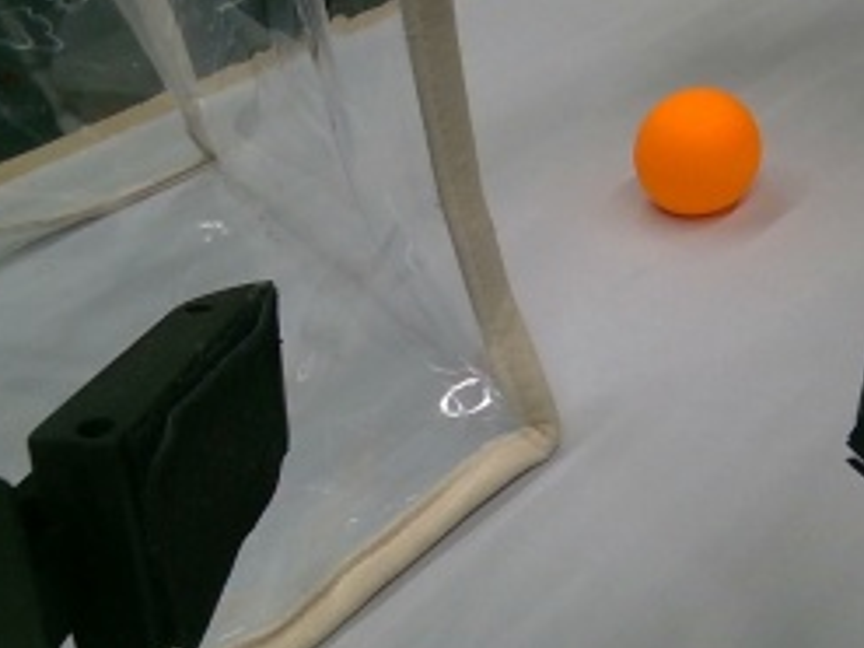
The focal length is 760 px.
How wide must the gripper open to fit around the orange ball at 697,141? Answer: 39 mm
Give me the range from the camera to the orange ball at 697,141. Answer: 233 mm
